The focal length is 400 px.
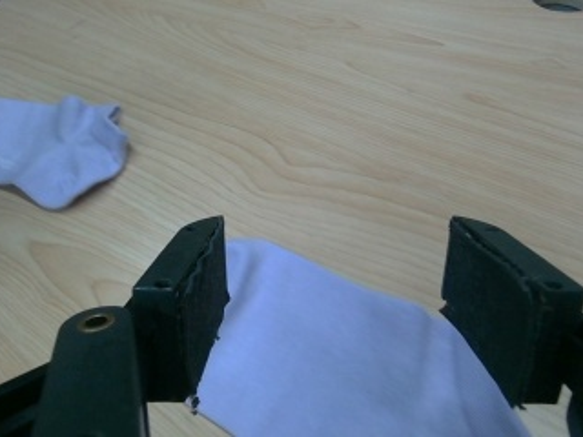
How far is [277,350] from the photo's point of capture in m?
0.172

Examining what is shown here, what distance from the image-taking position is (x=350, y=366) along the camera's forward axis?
164mm

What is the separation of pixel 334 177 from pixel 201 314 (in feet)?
0.535

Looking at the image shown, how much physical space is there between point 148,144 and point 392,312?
7.66 inches

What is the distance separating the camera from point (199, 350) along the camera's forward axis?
3.08 inches

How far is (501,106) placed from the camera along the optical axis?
24.7cm

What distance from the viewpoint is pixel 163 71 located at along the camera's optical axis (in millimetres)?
323

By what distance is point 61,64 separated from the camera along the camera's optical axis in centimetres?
35.3

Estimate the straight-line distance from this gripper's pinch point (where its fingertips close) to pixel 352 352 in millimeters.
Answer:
77

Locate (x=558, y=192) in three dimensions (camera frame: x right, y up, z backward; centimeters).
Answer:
(14.0, 1.4, -20.3)

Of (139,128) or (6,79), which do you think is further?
(6,79)

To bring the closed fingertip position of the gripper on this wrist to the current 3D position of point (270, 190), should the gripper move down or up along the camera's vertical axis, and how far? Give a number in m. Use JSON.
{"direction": "up", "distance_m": 0.023}

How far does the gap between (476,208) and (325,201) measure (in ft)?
0.261

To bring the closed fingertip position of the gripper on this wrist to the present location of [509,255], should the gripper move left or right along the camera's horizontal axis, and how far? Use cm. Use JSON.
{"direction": "right", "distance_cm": 3.1}

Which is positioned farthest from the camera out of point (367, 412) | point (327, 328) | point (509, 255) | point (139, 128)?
point (139, 128)

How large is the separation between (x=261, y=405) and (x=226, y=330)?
0.119 feet

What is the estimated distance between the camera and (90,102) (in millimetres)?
311

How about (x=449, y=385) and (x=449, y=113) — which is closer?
(x=449, y=385)

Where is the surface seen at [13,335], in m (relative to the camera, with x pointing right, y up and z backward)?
(-0.136, -0.058, -0.197)

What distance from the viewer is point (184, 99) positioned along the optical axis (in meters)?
0.297

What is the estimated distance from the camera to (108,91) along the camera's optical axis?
31.7 centimetres

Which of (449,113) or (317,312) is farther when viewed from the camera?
(449,113)

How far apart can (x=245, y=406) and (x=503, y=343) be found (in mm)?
116

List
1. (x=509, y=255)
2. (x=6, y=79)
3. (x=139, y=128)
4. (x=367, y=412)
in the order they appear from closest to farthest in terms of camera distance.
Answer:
(x=509, y=255), (x=367, y=412), (x=139, y=128), (x=6, y=79)

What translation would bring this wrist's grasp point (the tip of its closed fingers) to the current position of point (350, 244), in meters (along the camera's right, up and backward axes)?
(0.018, -0.007, -0.089)

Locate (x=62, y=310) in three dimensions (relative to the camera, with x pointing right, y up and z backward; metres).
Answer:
(-0.115, -0.046, -0.201)

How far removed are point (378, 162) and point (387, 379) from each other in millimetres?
123
